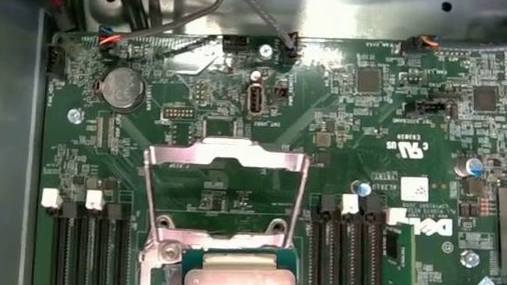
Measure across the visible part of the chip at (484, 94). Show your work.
True size ≈ 1.3 cm
Endpoints: (484, 86), (484, 111)
Size in the image = 111 - 86 = 25 px
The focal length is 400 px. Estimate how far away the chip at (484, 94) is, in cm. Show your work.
Distance from the camera = focal length * true size / size in the image = 400 * 1.3 / 25 = 20.8 cm
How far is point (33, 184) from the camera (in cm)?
19.4
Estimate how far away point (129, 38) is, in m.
0.184
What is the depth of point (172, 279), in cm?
18.8
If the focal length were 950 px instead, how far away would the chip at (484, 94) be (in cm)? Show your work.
Distance from the camera = focal length * true size / size in the image = 950 * 1.3 / 25 = 49.4 cm
